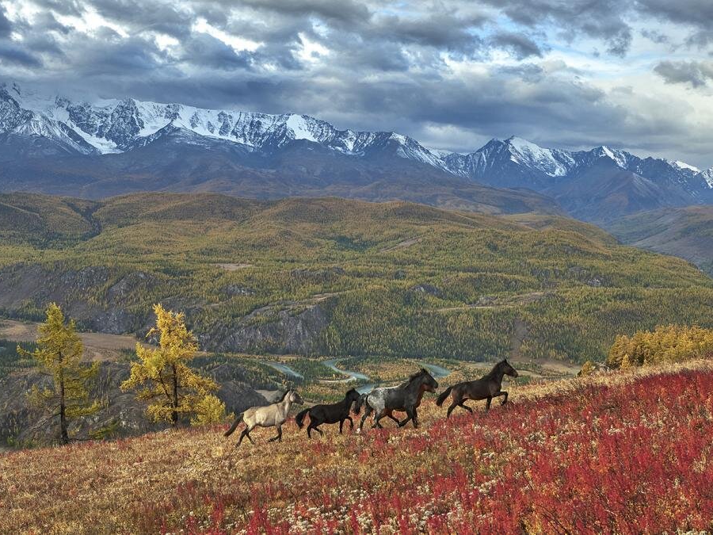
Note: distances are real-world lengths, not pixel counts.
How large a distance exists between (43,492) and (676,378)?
853 inches

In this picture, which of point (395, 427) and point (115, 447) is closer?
point (395, 427)

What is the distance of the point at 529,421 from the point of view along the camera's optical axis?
18.9m

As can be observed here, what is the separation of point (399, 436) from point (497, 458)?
5255 mm

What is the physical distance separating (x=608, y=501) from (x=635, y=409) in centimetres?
775

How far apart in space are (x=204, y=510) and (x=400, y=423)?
30.0 feet

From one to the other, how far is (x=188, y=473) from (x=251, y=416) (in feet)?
14.0

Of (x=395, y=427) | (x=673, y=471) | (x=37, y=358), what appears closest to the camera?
(x=673, y=471)

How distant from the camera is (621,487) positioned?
11.8 metres

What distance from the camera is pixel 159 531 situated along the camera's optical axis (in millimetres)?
14489

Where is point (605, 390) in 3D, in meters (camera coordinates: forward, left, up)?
(21.48, -8.47, -4.21)

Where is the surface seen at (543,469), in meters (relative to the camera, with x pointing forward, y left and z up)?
(13.47, -4.02, -4.37)

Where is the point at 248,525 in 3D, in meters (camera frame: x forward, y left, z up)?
(13.36, 2.41, -5.73)

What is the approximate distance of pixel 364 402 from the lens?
919 inches

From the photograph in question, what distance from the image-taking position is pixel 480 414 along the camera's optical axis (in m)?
22.0

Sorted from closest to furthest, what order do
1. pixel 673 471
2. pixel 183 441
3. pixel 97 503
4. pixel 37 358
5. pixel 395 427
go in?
1. pixel 673 471
2. pixel 97 503
3. pixel 395 427
4. pixel 183 441
5. pixel 37 358

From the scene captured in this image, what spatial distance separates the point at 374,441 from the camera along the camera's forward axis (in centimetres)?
2034

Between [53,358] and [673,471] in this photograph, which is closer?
[673,471]

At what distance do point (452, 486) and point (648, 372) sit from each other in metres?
15.3

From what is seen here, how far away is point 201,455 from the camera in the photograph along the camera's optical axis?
23713 millimetres

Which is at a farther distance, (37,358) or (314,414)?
(37,358)

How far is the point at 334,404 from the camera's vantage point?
934 inches

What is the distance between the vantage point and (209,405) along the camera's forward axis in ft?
205
